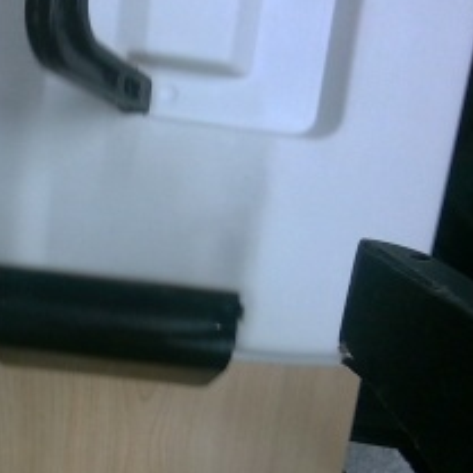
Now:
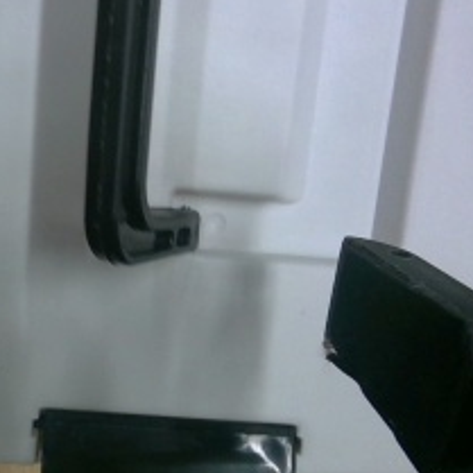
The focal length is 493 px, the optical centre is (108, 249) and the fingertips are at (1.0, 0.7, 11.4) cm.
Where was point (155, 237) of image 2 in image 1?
[102, 73]
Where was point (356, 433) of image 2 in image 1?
[297, 305]
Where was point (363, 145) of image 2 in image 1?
[310, 23]
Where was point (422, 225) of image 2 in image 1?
[362, 105]
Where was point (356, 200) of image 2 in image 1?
[302, 75]
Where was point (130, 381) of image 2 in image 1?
[79, 239]
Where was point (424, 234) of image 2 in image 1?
[364, 112]
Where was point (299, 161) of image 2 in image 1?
[249, 32]
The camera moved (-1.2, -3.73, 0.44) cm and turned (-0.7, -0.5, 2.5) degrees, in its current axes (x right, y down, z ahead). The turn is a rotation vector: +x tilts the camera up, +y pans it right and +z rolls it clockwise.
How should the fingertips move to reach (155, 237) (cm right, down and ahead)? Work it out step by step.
Match in image 1: (102, 73)
Lens distortion: small
Without the rotation = (102, 73) rotated by (0.7, 0.5, -2.5) degrees = (98, 67)
Shift in y = 67 - 237 = -170 px
Pixels from centre = 67 - 249 = -182 px
Depth = (focal length * move down - pixels from centre * move ahead) / shift = (493 * (-3.73) - (-182) * 0.44) / (-170) = (-1838.89 - (-80.08)) / (-170) = -1758.81 / (-170) = 10.3 cm
Right of the camera = (x - centre x) * depth / focal length = (155 - 108) * 10.3 / 493 = 1.0 cm
Down from the camera = (y - centre y) * depth / focal length = (237 - 249) * 10.3 / 493 = -0.3 cm
From the fingertips = (right, down, depth) - fingertips = (1.0, -0.3, 10.3) - (1.0, 0.7, 11.4) = (0.0, -1.0, -1.1) cm
Is that point where the fingertips would close? maybe
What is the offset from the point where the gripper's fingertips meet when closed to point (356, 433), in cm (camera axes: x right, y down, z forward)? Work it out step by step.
Match in image 1: (297, 305)
Lens distortion: small
Without the rotation = (297, 305) rotated by (0.7, 0.5, -2.5) degrees = (304, 291)
Shift in y = 291 - 433 = -142 px
Pixels from centre = 291 - 249 = 42 px
Depth = (focal length * move down - pixels from centre * move ahead) / shift = (493 * (-3.73) - 42 * 0.44) / (-142) = (-1838.89 - 18.48) / (-142) = -1857.37 / (-142) = 13.1 cm
Right of the camera = (x - centre x) * depth / focal length = (356 - 108) * 13.1 / 493 = 6.6 cm
Down from the camera = (y - centre y) * depth / focal length = (433 - 249) * 13.1 / 493 = 4.9 cm
From the fingertips = (right, down, depth) - fingertips = (6.6, 4.9, 13.1) - (1.0, 0.7, 11.4) = (5.6, 4.2, 1.7) cm
Is that point where the fingertips would close? no
